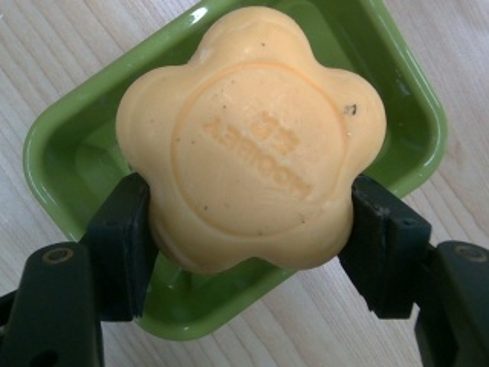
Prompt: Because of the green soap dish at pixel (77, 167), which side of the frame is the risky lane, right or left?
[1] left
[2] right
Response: [1]

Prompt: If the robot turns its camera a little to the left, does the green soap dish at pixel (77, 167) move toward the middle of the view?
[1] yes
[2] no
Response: [1]

